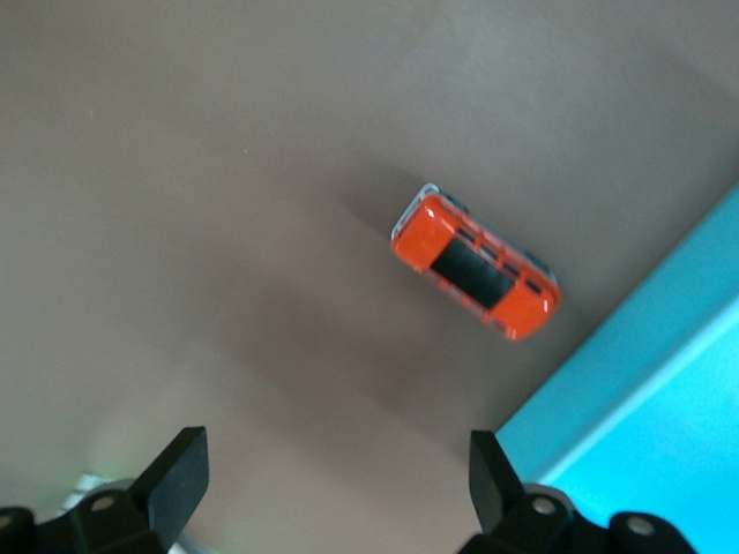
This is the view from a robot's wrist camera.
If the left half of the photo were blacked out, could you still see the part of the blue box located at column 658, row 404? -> Yes
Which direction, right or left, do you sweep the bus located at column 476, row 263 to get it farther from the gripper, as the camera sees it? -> Right
